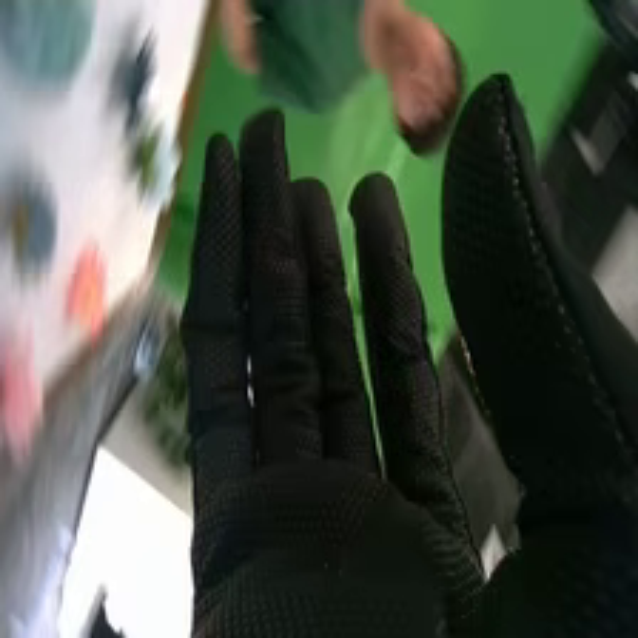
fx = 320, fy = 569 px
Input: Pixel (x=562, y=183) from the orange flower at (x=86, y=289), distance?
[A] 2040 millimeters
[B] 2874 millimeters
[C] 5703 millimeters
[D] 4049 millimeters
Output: [B]
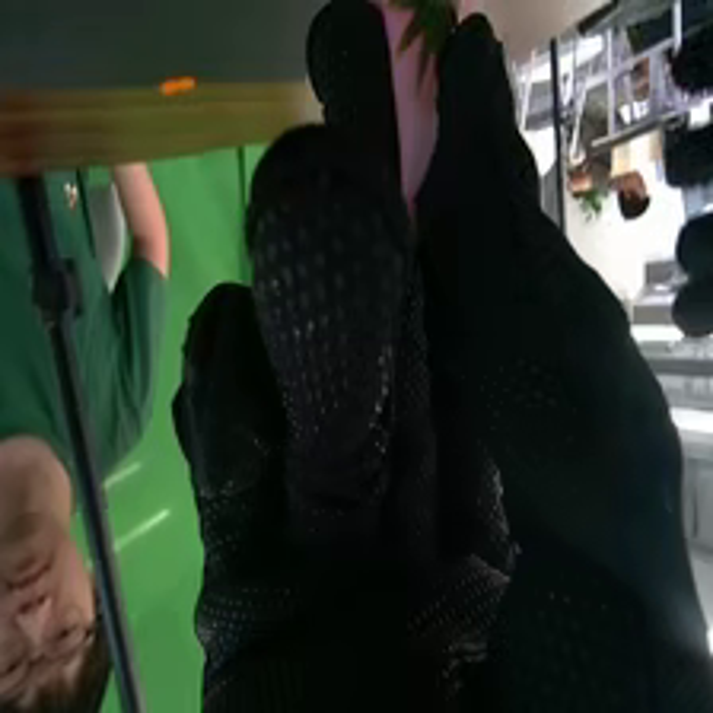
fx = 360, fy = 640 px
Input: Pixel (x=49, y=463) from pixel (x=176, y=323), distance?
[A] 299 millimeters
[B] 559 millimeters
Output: [B]
